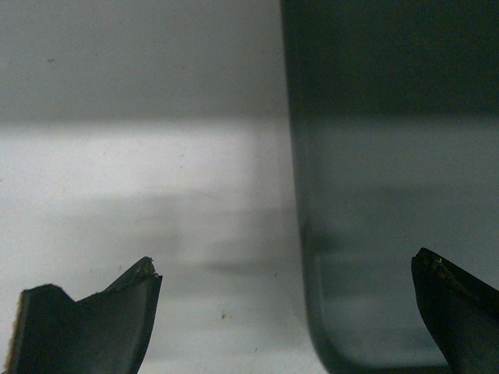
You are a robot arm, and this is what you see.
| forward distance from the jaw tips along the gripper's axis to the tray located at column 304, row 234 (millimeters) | 38 |
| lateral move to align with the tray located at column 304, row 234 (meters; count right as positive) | +0.013 |
